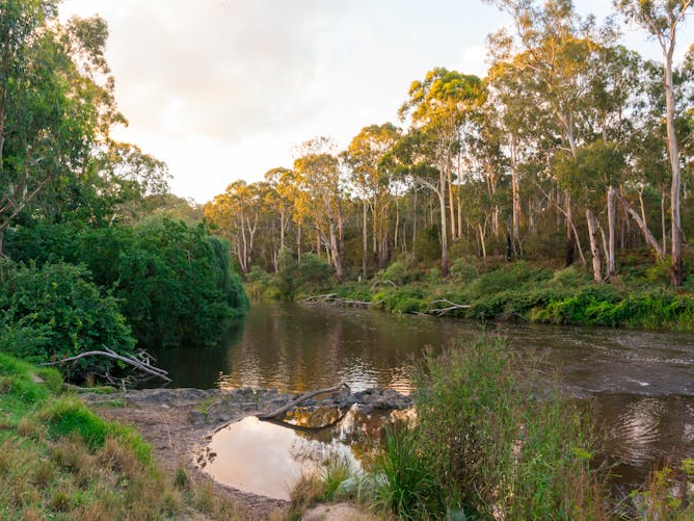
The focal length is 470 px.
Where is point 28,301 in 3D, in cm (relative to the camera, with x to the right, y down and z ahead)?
(-725, 92, 1071)

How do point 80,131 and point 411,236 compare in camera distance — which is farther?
point 411,236

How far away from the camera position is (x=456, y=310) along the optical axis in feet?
86.2

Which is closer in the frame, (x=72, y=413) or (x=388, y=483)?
(x=388, y=483)

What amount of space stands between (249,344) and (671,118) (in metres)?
21.9

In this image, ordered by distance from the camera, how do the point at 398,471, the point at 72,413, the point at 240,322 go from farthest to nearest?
the point at 240,322
the point at 72,413
the point at 398,471

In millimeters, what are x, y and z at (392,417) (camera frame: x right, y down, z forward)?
(854, 2966, 8891)

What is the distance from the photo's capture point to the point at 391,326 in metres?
23.6

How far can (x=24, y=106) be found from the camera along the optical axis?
11.0 metres

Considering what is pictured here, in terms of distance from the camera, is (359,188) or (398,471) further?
(359,188)

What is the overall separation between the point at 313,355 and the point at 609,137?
22.9 metres

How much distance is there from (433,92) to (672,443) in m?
30.8

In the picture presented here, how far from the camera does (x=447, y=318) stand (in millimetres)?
25531

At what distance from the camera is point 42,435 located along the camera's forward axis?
17.8 ft

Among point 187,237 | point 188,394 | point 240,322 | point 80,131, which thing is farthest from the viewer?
point 240,322

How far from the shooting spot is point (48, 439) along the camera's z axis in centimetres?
549

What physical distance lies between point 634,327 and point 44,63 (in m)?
22.3

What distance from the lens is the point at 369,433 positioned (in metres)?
8.26

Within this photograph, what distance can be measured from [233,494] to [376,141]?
41164 mm

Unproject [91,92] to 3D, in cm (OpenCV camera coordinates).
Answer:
(-1120, -740, 2066)

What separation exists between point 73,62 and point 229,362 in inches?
676

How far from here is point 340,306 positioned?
3622 centimetres

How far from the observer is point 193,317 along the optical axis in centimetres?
1617
